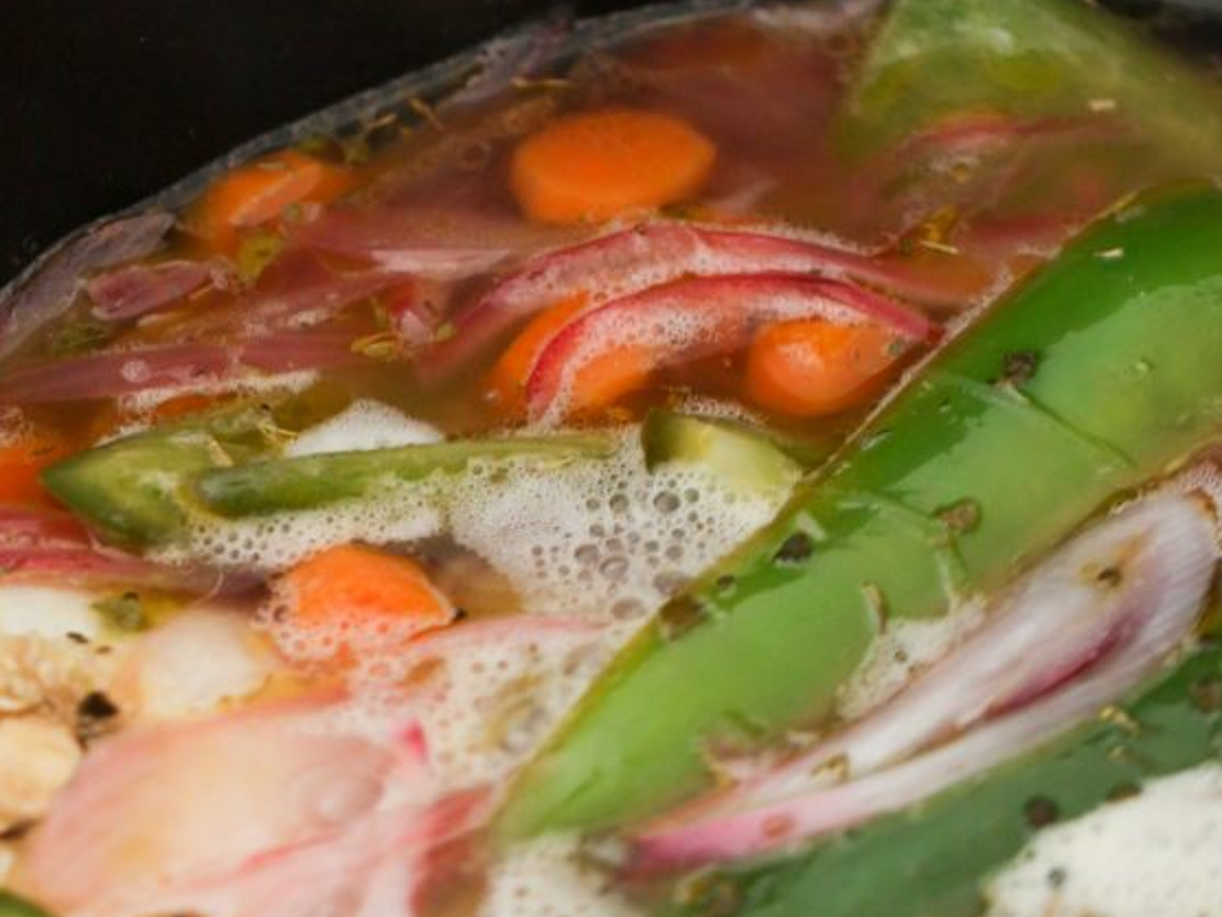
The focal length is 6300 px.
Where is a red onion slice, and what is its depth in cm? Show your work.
Pixel: (979, 689)
Edges: (635, 863), (1216, 540)
Size in pixels = √((1216 - 635)² + (863 - 540)²) = 665 px
True size ≈ 5.9 cm
Distance = focal length · true size / size in pixels = 6300 · 5.9 / 665 = 55.9 cm
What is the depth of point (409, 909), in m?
0.547
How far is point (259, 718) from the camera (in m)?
0.566
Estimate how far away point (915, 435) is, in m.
0.580
